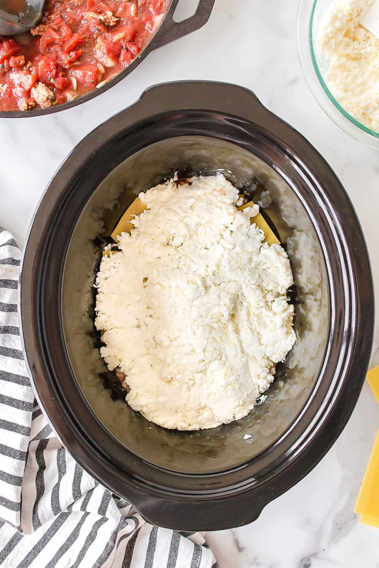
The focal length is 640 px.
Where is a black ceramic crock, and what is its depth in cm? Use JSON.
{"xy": [316, 296], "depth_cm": 54.8}
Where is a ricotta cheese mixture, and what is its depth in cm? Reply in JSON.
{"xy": [194, 306], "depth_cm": 55.7}
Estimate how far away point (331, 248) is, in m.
0.52
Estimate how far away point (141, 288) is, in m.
0.57
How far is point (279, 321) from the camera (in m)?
0.57
